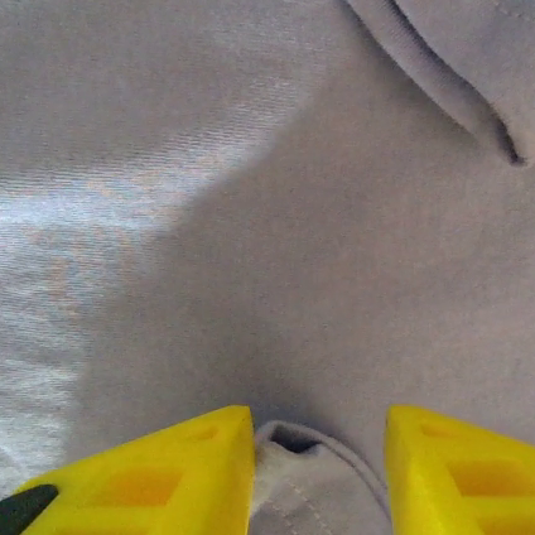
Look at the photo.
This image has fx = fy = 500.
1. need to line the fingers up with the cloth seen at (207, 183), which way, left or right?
left
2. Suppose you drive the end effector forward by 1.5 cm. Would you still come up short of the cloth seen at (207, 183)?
yes
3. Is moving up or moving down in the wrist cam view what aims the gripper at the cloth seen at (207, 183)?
up
